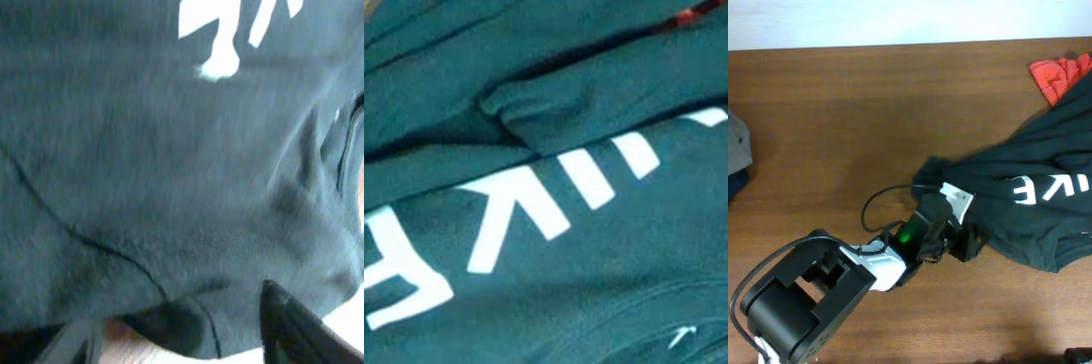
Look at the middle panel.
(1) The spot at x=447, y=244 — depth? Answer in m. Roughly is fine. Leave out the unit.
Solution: 0.38
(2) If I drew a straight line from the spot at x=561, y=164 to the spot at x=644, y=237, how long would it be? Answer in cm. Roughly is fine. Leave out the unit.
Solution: 6
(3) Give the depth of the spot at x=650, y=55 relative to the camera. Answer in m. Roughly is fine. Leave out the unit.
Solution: 0.38
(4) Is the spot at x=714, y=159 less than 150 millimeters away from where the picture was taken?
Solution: Nope.
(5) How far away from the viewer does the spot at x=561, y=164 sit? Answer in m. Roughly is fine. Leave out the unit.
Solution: 0.38
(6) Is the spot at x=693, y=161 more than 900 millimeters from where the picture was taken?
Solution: Nope.
